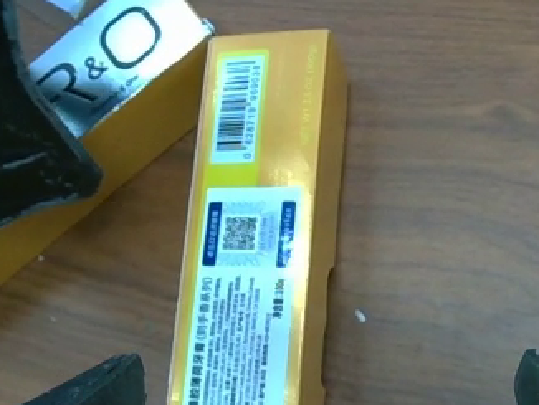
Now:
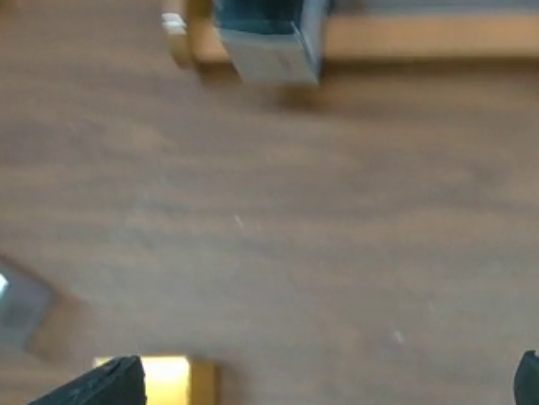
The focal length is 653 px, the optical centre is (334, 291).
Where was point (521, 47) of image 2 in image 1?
out of view
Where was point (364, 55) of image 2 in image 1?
out of view
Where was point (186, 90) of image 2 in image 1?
out of view
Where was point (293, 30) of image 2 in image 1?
out of view
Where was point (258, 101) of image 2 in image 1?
out of view
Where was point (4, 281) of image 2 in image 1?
out of view
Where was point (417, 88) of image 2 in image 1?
out of view
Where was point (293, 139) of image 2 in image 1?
out of view
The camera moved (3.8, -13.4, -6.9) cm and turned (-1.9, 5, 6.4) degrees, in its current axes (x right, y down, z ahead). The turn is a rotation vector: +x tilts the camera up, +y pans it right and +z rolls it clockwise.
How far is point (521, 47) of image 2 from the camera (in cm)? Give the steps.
Match in image 1: out of view, so can't triangulate
Depth ~ 31.4 cm
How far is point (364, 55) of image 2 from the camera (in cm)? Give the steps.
Match in image 1: out of view, so can't triangulate
Depth ~ 33.0 cm
